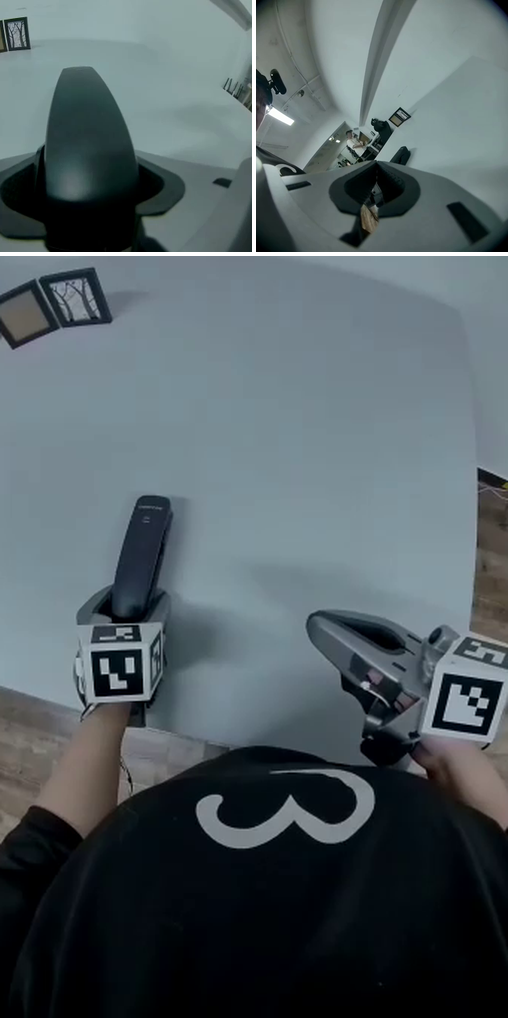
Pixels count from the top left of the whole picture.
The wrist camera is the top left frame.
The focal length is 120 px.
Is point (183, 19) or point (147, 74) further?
point (183, 19)

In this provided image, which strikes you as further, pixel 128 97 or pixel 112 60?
pixel 112 60

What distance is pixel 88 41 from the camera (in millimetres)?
578

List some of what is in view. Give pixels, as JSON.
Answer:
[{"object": "telephone", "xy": [89, 134]}]

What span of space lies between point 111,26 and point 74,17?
0.259 metres

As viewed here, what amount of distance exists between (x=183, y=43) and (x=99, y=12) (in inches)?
31.18

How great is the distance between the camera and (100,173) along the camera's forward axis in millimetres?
77

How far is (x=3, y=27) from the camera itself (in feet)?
0.661

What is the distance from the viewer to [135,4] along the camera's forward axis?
57.2 centimetres

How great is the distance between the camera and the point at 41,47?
0.372m

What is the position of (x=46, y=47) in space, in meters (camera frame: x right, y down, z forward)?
(-0.351, -0.361, 0.378)

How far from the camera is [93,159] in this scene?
0.079 meters

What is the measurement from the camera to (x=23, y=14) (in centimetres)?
32.6

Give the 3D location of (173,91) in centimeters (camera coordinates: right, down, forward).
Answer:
(12.1, -8.1, 29.9)

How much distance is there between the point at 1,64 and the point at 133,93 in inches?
16.27

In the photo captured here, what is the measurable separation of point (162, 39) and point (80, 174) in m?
1.103

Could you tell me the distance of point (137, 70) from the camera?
1.161 feet

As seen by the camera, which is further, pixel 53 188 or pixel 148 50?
pixel 148 50
